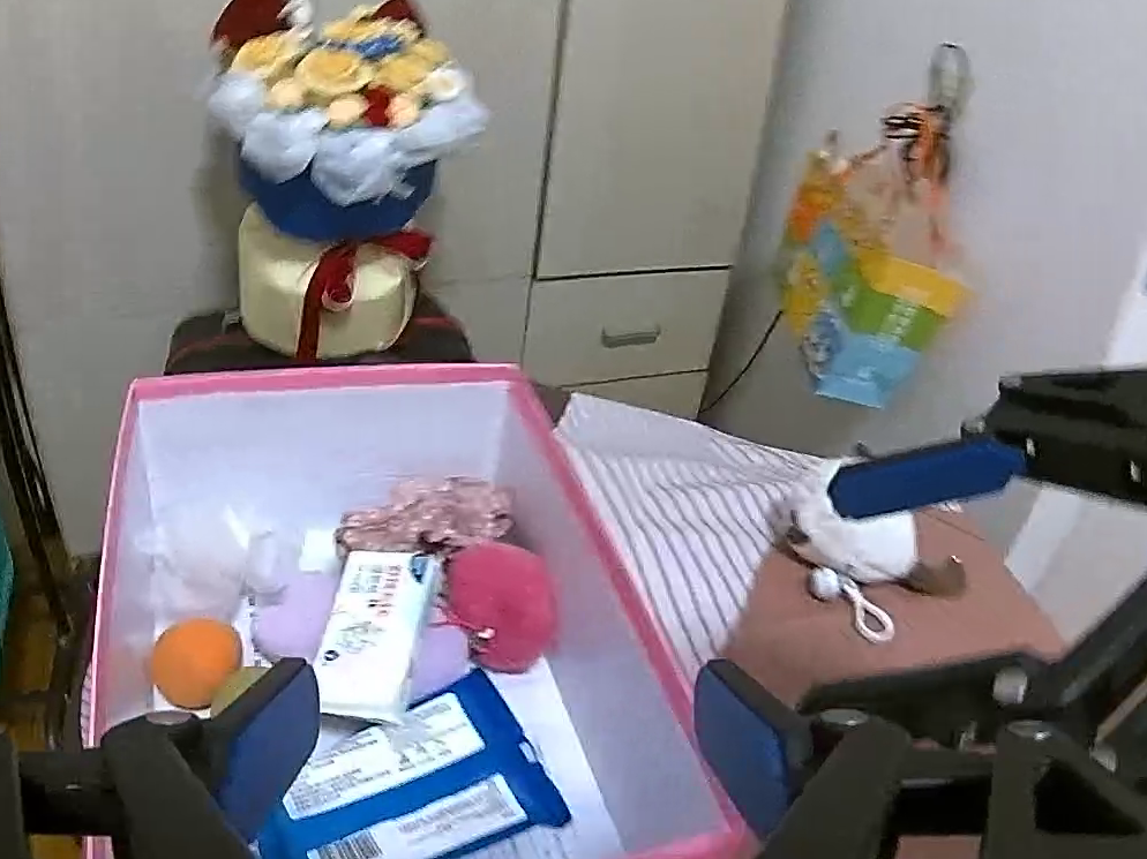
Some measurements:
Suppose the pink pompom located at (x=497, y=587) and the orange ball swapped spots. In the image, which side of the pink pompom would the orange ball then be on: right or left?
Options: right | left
right
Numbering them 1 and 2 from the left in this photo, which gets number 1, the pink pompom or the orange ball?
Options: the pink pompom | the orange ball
the orange ball
